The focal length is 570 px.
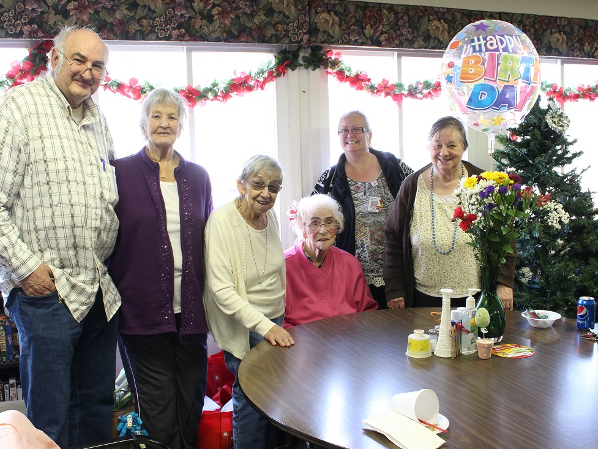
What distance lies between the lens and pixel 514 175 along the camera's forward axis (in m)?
1.88

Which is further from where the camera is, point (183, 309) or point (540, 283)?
point (540, 283)

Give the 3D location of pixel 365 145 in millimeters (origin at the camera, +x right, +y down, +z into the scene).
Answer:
(375, -444, 3223)

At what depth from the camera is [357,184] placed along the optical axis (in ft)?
10.5

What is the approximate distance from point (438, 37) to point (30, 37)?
2528mm

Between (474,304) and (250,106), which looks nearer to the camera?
(474,304)

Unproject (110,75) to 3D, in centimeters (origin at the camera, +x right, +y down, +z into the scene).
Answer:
(-108, -86, 329)

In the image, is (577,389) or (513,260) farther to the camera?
(513,260)

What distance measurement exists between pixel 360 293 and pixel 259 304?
615mm

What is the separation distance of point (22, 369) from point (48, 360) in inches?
7.0

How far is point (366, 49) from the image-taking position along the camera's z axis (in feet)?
12.7

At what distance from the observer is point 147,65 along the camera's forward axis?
3439mm

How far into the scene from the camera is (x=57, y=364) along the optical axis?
2000 millimetres

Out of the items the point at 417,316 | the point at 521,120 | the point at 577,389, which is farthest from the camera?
the point at 521,120

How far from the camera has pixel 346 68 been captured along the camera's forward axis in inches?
145

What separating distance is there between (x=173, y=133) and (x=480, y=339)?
1372 mm

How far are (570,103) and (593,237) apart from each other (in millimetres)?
1633

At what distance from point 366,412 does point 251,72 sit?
8.16 ft

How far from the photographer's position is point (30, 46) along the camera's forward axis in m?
3.16

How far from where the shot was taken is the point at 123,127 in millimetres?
3413

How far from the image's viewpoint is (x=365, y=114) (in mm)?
3223

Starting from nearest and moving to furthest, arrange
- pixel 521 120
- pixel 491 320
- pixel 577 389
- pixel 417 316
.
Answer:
pixel 577 389, pixel 491 320, pixel 417 316, pixel 521 120

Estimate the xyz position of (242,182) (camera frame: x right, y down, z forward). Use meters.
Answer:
(-0.23, -0.17, 2.33)
